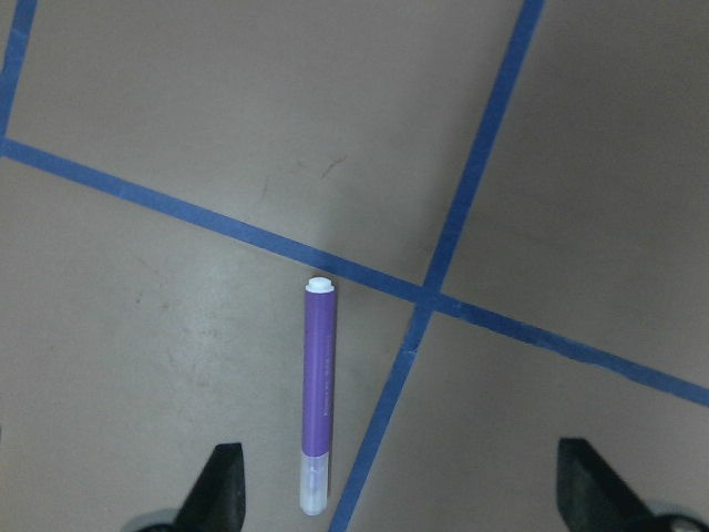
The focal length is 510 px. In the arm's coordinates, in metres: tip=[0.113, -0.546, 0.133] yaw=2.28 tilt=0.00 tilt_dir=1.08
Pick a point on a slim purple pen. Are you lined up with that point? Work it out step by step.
Slim purple pen: pixel (318, 359)
Where the gripper would land: (381, 345)
Gap right in the picture ≈ -0.034 m
Gap up in the picture ≈ -0.005 m
Picture right, in the arm's axes = (cos(yaw), sin(yaw)) = (cos(2.28), sin(2.28)) = (-0.651, 0.759)
Picture up, in the arm's axes = (-sin(yaw), cos(yaw)) = (-0.759, -0.651)
Move = gap right × picture right + gap up × picture up = -0.034 × (-0.651, 0.759) + (-0.005) × (-0.759, -0.651) = (0.026, -0.023) m
New position = tip + move = (0.113, -0.546) + (0.026, -0.023) = (0.139, -0.569) m
Length of the move = √(0.026² + (-0.023)²) = 0.035 m
Lined up (within 0.02 m)? 0.035 ≥ 0.02, so no
